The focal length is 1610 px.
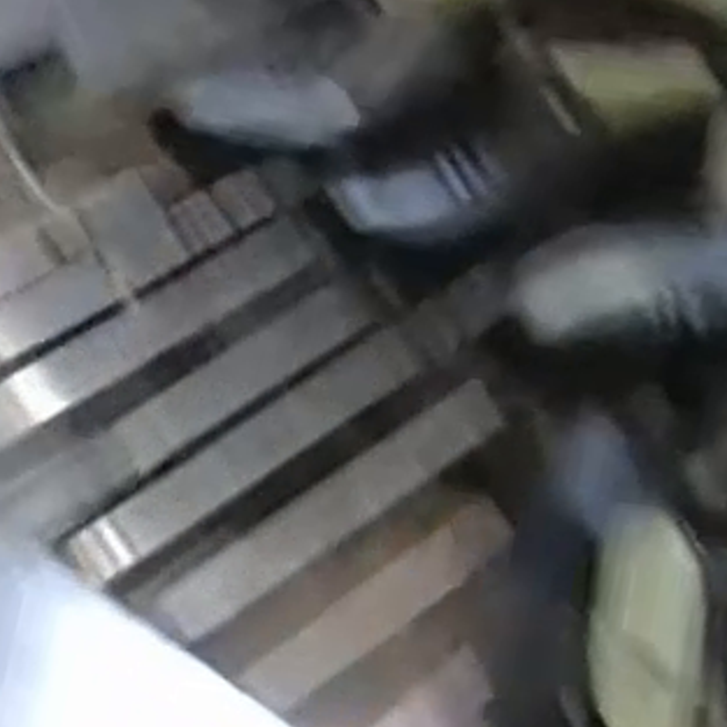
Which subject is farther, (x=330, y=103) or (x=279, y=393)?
(x=330, y=103)

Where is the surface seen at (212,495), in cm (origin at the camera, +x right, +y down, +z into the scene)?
(-8.7, 7.6, 92.8)

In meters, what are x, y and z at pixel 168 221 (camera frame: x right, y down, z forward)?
(-0.140, -0.102, 1.154)

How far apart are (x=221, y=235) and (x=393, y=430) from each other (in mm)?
246

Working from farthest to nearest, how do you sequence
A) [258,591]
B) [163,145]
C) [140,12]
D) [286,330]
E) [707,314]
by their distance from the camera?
[140,12], [163,145], [286,330], [707,314], [258,591]

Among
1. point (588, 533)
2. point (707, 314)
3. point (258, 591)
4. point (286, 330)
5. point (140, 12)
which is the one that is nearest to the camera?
point (588, 533)

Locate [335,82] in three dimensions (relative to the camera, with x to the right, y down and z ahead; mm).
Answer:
(-22, -216, 1240)

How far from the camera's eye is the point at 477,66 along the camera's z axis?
3.906 feet

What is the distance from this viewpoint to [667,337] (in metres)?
0.956

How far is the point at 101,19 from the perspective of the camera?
64.26 inches

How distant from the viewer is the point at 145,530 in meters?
0.897

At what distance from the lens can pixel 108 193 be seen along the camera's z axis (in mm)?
1174

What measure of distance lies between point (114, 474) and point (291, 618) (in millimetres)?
165

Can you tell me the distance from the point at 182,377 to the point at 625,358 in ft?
0.907

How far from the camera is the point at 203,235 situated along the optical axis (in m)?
1.145

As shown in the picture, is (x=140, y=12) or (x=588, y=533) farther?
(x=140, y=12)

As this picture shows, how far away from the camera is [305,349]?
3.431ft

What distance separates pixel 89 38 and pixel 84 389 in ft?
2.231

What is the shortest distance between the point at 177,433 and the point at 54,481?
8.7cm

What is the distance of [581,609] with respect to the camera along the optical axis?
67.6cm

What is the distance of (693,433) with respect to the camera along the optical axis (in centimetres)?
95.9

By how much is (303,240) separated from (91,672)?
45.1 cm

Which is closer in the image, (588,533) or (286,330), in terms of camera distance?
(588,533)
